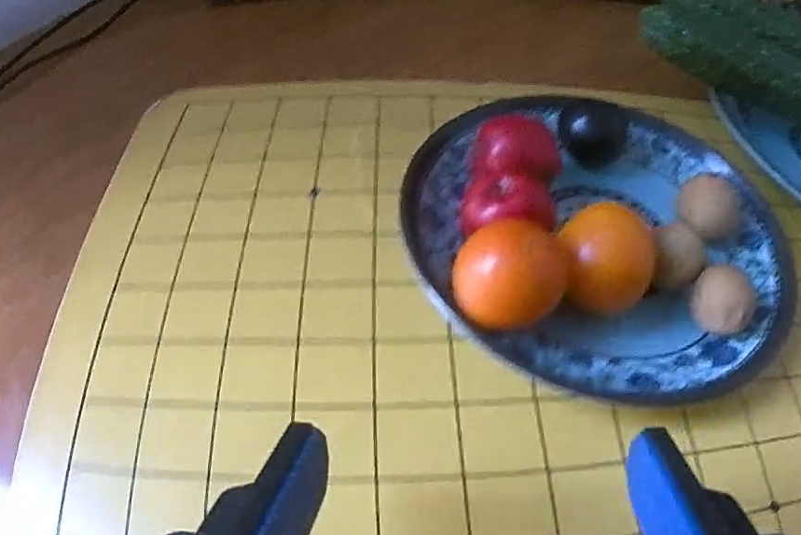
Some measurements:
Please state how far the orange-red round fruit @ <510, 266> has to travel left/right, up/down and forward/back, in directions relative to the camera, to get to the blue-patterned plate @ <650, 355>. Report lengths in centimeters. 4.6 centimetres to the right, 2.7 centimetres down, 2.6 centimetres forward
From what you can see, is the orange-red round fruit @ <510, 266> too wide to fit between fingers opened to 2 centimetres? yes
